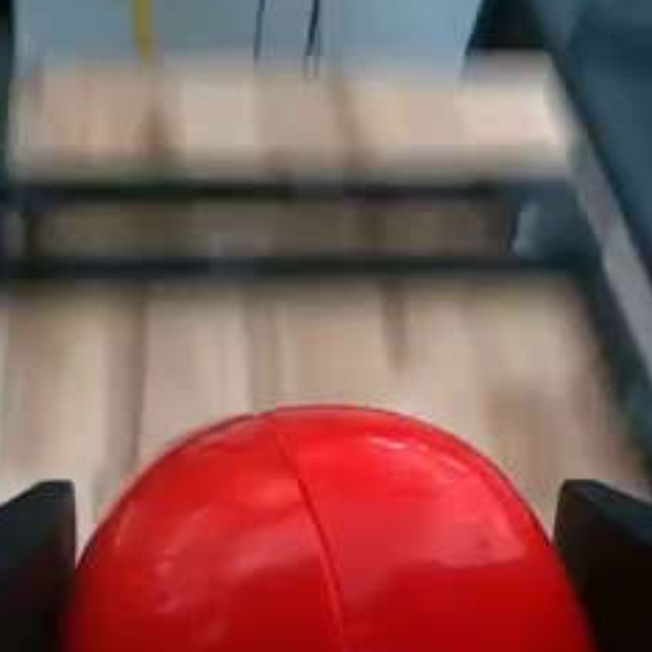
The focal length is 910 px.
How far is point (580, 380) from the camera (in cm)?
44.3
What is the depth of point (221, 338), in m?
0.44
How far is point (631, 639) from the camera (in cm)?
9.1
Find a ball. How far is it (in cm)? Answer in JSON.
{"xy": [327, 628], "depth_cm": 8.1}
